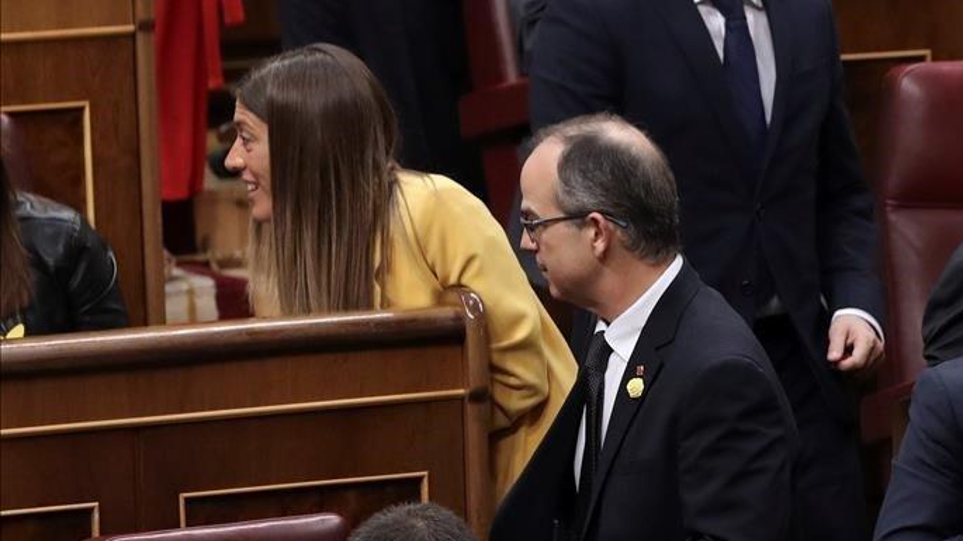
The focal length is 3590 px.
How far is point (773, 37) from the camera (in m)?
5.74
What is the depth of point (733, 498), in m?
4.70
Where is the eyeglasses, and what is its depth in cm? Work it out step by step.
Position in the image: (540, 225)
Opposite edges: (525, 225), (622, 219)
Size in the image = √((622 - 525)² + (225 - 219)²) = 97 px
True size ≈ 13.0 cm
Distance from the camera = focal length × true size / size in the image = 3590 × 13.0 / 97 = 481.1 cm
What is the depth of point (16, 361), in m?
5.06
